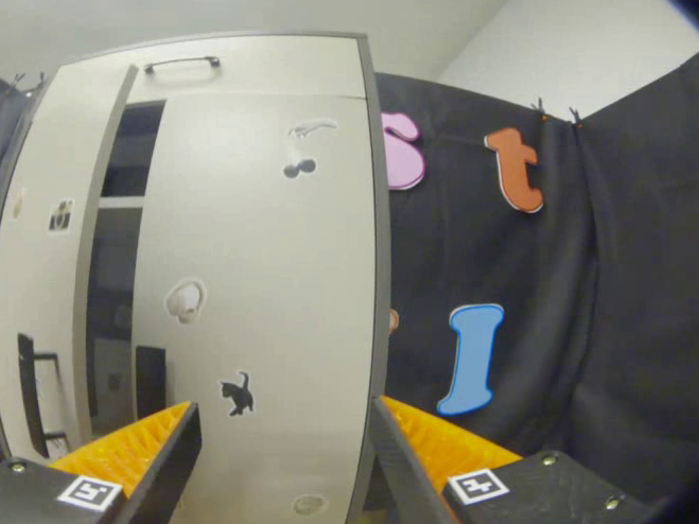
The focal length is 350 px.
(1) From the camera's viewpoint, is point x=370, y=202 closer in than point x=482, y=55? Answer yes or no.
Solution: yes
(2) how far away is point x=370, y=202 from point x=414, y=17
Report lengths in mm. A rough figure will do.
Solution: 1638
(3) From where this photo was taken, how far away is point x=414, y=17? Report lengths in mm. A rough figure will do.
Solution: 1277
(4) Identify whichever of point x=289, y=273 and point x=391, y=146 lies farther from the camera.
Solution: point x=391, y=146
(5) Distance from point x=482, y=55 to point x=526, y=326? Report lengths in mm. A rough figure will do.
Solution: 1491
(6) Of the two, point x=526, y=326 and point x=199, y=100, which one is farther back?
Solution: point x=526, y=326
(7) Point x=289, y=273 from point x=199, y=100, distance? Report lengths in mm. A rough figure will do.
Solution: 286
